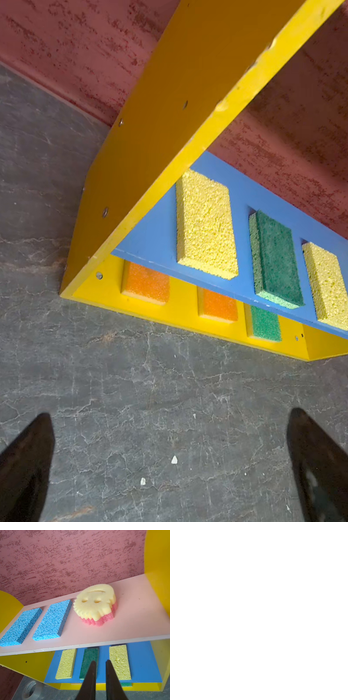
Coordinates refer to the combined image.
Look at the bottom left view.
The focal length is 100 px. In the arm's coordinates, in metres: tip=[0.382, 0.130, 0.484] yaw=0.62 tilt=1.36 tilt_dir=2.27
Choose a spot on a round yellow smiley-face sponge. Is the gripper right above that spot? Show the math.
Round yellow smiley-face sponge: pixel (95, 604)
Going straight down, the gripper lands at: (114, 685)
Gap right in the image ≈ -0.015 m
Gap up in the image ≈ 0.126 m
Image right, in the arm's axes = (cos(yaw), sin(yaw)) = (cos(0.62), sin(0.62)) = (0.814, 0.581)
Image up, in the arm's axes = (-sin(yaw), cos(yaw)) = (-0.581, 0.814)
Move = gap right × image right + gap up × image up = -0.015 × (0.814, 0.581) + 0.126 × (-0.581, 0.814) = (-0.085, 0.094) m
Goal = tip + move = (0.382, 0.130) + (-0.085, 0.094) = (0.297, 0.224) m
Length of the move = √((-0.085)² + 0.094²) = 0.127 m
Lined up (within 0.02 m)? 0.127 ≥ 0.02, so no
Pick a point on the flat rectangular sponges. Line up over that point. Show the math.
Flat rectangular sponges: pixel (53, 619)
Going straight down, the gripper lands at: (114, 685)
Gap right in the image ≈ -0.145 m
Gap up in the image ≈ 0.149 m
Image right, in the arm's axes = (cos(yaw), sin(yaw)) = (cos(0.62), sin(0.62)) = (0.814, 0.581)
Image up, in the arm's axes = (-sin(yaw), cos(yaw)) = (-0.581, 0.814)
Move = gap right × image right + gap up × image up = -0.145 × (0.814, 0.581) + 0.149 × (-0.581, 0.814) = (-0.205, 0.037) m
Goal = tip + move = (0.382, 0.130) + (-0.205, 0.037) = (0.177, 0.167) m
Length of the move = √((-0.205)² + 0.037²) = 0.208 m
Lined up before moving (within 0.02 m)? 0.208 ≥ 0.02, so no
